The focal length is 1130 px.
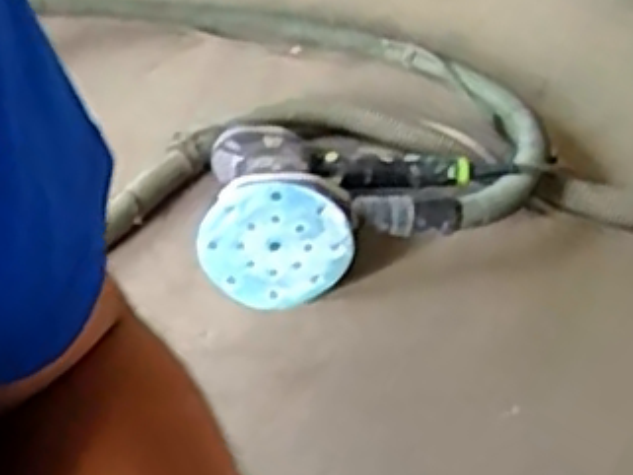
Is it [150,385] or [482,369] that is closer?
[150,385]

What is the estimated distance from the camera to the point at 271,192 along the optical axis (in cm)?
105.1

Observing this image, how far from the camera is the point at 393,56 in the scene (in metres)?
1.34

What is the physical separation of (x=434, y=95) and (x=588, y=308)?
298mm

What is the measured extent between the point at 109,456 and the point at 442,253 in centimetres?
88.0

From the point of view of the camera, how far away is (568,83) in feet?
4.99

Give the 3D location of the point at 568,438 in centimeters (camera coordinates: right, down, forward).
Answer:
(24.3, 19.5, 110.7)

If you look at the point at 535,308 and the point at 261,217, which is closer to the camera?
the point at 261,217

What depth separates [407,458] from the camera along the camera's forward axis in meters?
1.12

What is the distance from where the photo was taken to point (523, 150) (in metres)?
1.25

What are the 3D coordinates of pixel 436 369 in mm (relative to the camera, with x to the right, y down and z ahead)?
(121, 133, 1148)

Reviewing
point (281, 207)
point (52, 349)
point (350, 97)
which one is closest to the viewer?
point (52, 349)

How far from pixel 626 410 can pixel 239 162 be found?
465 mm

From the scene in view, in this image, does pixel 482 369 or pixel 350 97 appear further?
pixel 350 97

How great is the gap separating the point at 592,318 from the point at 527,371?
97 millimetres

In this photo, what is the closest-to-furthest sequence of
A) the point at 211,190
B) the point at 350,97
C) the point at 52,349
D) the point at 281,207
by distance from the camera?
the point at 52,349
the point at 281,207
the point at 211,190
the point at 350,97

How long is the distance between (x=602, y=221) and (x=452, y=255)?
16.3cm

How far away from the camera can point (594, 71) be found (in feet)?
4.84

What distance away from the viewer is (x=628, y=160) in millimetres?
1437

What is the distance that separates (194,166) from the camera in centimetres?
120.4

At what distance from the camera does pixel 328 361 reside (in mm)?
1141

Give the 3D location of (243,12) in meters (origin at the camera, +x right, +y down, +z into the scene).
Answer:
(-0.089, -0.274, 1.380)

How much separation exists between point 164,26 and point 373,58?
0.867 ft
